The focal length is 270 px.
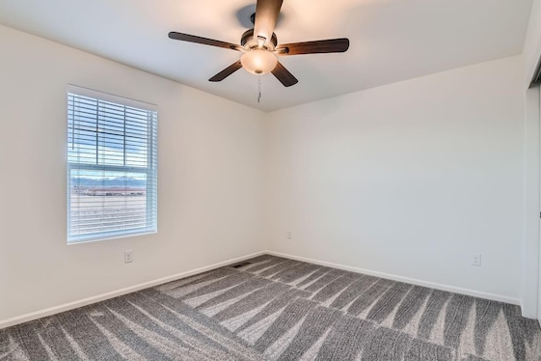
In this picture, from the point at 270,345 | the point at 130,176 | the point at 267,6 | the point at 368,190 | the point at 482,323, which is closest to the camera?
the point at 267,6

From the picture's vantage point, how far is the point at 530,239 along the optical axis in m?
2.51

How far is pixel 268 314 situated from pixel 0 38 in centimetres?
322

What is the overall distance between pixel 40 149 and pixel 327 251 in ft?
11.6

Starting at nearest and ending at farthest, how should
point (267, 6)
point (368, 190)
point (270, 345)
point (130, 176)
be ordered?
point (267, 6), point (270, 345), point (130, 176), point (368, 190)

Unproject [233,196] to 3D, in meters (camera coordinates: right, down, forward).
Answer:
(-0.57, 0.25, 4.08)

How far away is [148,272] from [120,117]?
1.76m

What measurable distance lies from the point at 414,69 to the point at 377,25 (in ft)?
3.53

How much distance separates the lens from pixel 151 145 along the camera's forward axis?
10.2ft

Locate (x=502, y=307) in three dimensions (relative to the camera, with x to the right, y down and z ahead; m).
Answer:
(2.21, 1.22, 2.65)

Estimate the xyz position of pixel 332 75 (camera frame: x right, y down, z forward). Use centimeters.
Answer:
(70, -119, 316)

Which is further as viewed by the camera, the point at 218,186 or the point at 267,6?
the point at 218,186

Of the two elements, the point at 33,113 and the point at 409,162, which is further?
the point at 409,162

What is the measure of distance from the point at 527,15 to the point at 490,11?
1.05ft

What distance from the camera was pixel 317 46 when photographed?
6.33 ft

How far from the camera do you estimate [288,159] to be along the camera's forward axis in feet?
14.4

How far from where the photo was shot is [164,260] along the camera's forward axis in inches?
124

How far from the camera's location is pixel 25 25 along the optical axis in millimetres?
2128

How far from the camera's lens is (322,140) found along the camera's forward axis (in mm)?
4031

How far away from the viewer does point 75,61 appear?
98.6 inches

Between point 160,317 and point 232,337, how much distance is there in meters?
0.74

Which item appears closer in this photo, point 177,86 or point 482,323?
point 482,323

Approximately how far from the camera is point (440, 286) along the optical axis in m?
3.08
